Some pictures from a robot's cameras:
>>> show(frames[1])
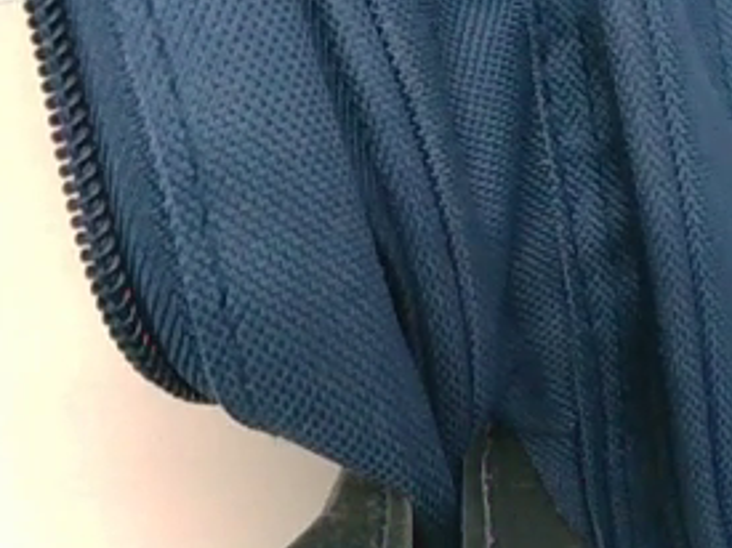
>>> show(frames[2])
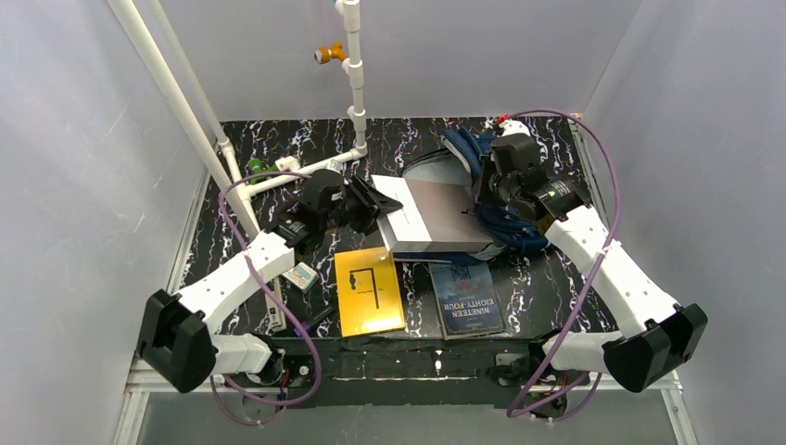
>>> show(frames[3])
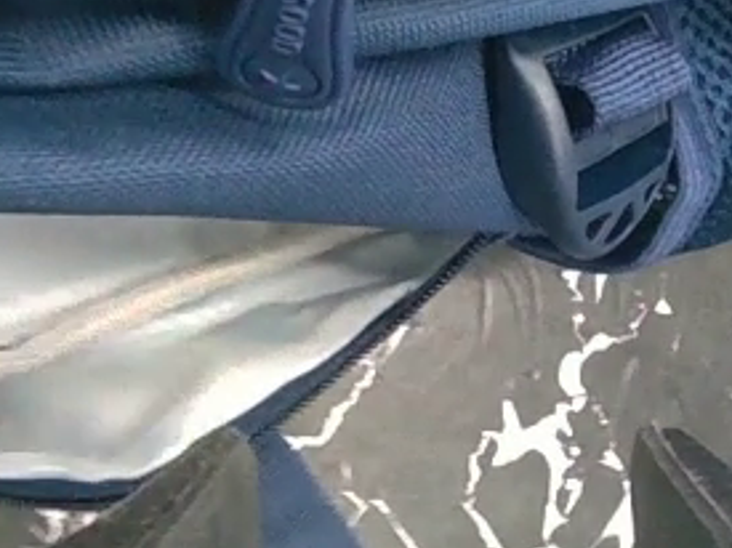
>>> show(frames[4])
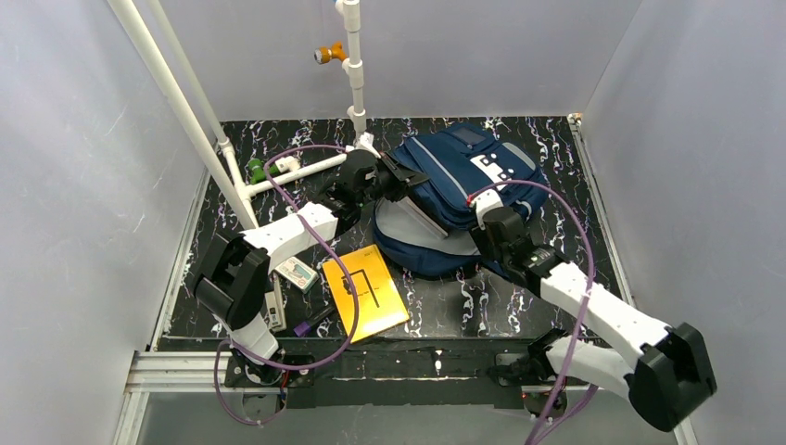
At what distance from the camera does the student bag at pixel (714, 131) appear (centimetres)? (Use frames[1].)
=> 13.5 cm
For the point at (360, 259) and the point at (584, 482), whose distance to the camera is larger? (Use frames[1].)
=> the point at (584, 482)
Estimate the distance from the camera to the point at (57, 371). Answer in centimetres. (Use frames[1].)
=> 22.1 cm
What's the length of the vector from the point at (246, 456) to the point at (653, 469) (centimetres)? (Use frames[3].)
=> 4.6 cm
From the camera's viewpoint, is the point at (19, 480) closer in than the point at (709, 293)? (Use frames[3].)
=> yes
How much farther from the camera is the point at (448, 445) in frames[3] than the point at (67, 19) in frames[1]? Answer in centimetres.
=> 14.7 cm
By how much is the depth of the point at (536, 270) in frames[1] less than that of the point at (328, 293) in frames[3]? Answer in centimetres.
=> 10.8 cm
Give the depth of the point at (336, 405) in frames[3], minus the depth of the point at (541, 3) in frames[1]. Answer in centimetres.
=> 11.4 cm
